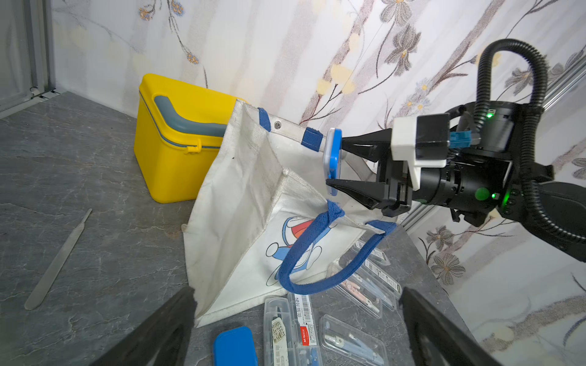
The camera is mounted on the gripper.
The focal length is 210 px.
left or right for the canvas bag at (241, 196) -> Left
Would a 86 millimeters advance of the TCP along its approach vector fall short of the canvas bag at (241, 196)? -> Yes
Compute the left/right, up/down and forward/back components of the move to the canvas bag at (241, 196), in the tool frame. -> 64 millimeters to the left, then 31 millimeters down, then 137 millimeters forward
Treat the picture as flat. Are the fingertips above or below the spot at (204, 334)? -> Above
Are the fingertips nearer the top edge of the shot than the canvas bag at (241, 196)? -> No
